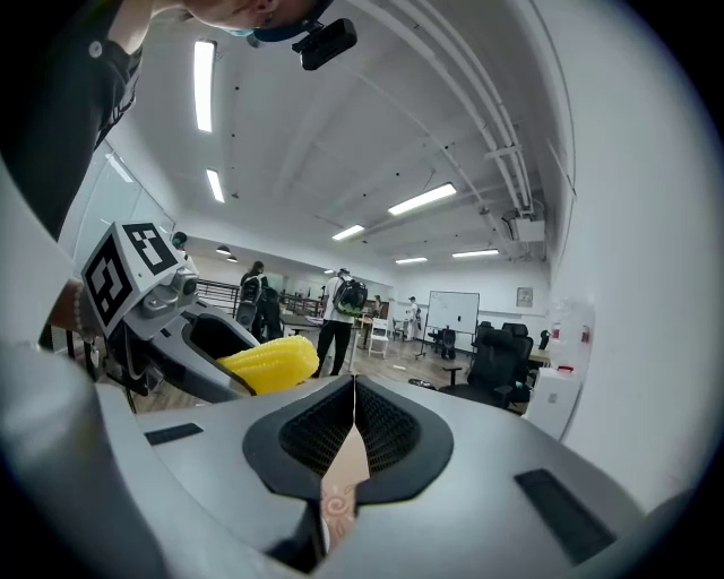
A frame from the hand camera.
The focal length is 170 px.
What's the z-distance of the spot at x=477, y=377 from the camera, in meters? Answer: 1.381 meters
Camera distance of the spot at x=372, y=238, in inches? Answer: 210.3 inches
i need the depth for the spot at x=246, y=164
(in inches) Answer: 108.5 inches
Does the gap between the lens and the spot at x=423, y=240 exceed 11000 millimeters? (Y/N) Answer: N
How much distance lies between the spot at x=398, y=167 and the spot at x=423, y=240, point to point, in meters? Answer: 2.596 meters
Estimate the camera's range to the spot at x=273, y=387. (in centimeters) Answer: 13.7 centimeters
